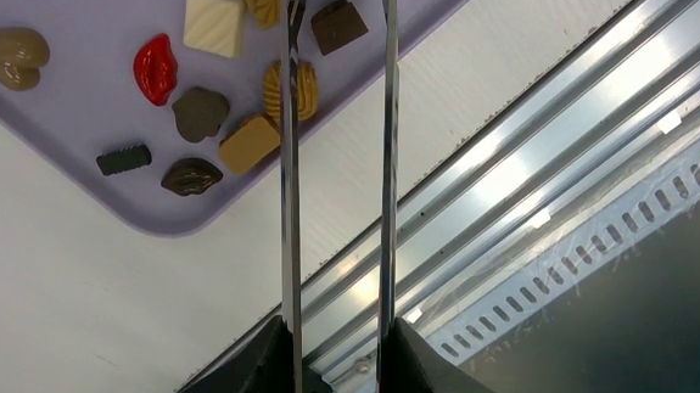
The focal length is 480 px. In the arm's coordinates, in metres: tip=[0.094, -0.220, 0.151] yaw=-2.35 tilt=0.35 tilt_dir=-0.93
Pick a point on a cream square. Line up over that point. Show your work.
Cream square: at (213, 11)
Where the gripper would land: (325, 176)
Gap right in the picture ~ -0.048 m
Gap up in the picture ~ 0.083 m
Picture right, in the arm's axes = (cos(yaw), sin(yaw)) = (cos(-2.35), sin(-2.35)) = (-0.703, -0.711)
Picture up, in the arm's axes = (-sin(yaw), cos(yaw)) = (0.711, -0.703)
Move = gap right * picture right + gap up * picture up = -0.048 * (-0.703, -0.711) + 0.083 * (0.711, -0.703) = (0.093, -0.024) m
Goal = tip + move = (0.094, -0.220) + (0.093, -0.024) = (0.187, -0.244) m
Length of the move = sqrt(0.093**2 + (-0.024)**2) = 0.096 m
Already lined up (within 0.02 m)? 0.096 >= 0.02, so no
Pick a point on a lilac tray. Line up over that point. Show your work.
Lilac tray: at (85, 111)
Where the gripper would land: (325, 176)
Gap right in the picture ~ -0.121 m
Gap up in the picture ~ 0.038 m
Picture right, in the arm's axes = (cos(yaw), sin(yaw)) = (cos(-2.35), sin(-2.35)) = (-0.703, -0.711)
Picture up, in the arm's axes = (-sin(yaw), cos(yaw)) = (0.711, -0.703)
Move = gap right * picture right + gap up * picture up = -0.121 * (-0.703, -0.711) + 0.038 * (0.711, -0.703) = (0.112, 0.059) m
Goal = tip + move = (0.094, -0.220) + (0.112, 0.059) = (0.206, -0.161) m
Length of the move = sqrt(0.112**2 + 0.059**2) = 0.127 m
Already lined up (within 0.02 m)? 0.127 >= 0.02, so no
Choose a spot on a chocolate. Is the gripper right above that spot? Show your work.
Chocolate: at (337, 23)
Where the gripper would land: (325, 176)
Gap right in the picture ~ 0.005 m
Gap up in the picture ~ 0.078 m
Picture right, in the arm's axes = (cos(yaw), sin(yaw)) = (cos(-2.35), sin(-2.35)) = (-0.703, -0.711)
Picture up, in the arm's axes = (-sin(yaw), cos(yaw)) = (0.711, -0.703)
Move = gap right * picture right + gap up * picture up = 0.005 * (-0.703, -0.711) + 0.078 * (0.711, -0.703) = (0.052, -0.058) m
Goal = tip + move = (0.094, -0.220) + (0.052, -0.058) = (0.146, -0.278) m
Length of the move = sqrt(0.052**2 + (-0.058)**2) = 0.078 m
Lined up (within 0.02 m)? 0.078 >= 0.02, so no
